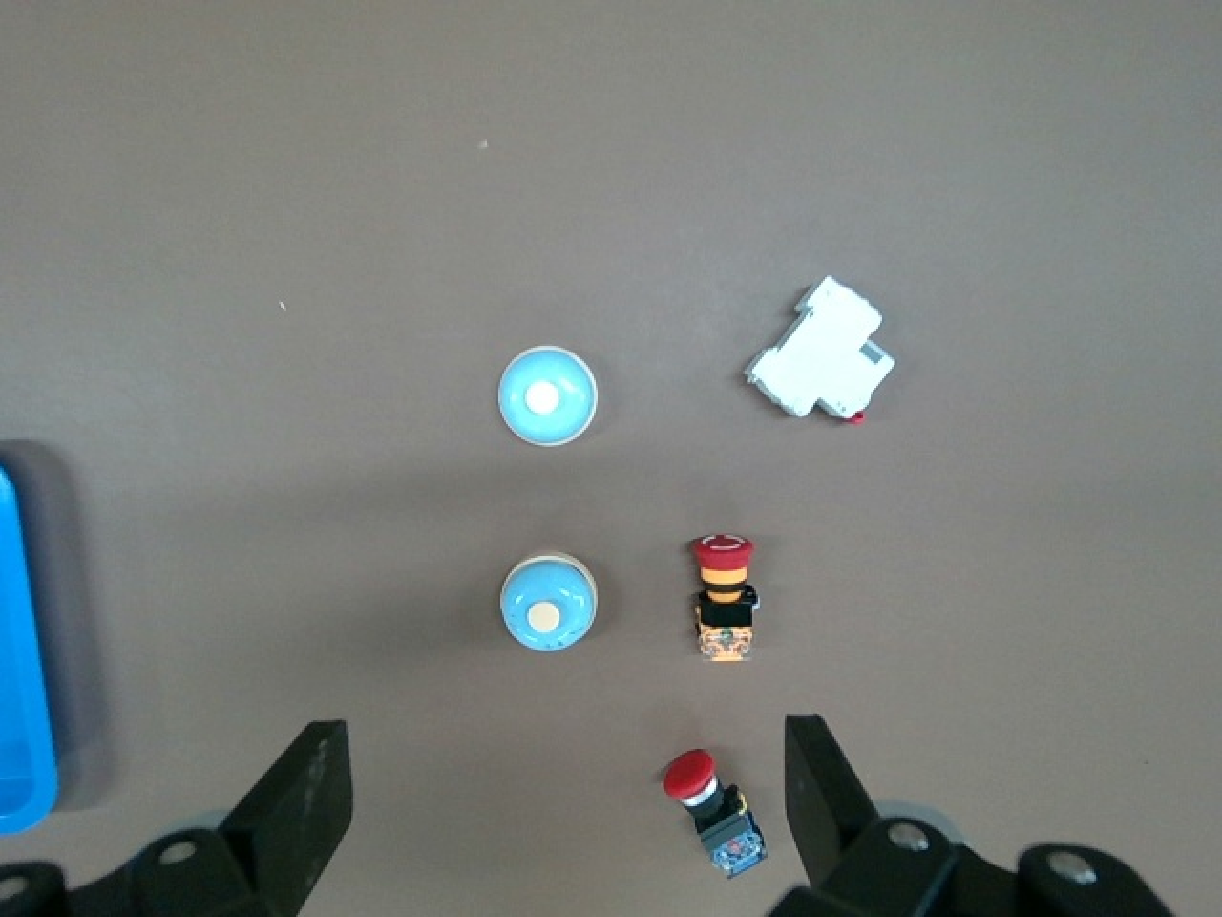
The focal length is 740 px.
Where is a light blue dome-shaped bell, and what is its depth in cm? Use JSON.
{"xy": [548, 593], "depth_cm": 46.9}
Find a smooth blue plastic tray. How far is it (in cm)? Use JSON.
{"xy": [41, 791], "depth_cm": 49.0}
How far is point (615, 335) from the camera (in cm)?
48.2
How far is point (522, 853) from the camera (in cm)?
52.3
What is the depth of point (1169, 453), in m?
0.482
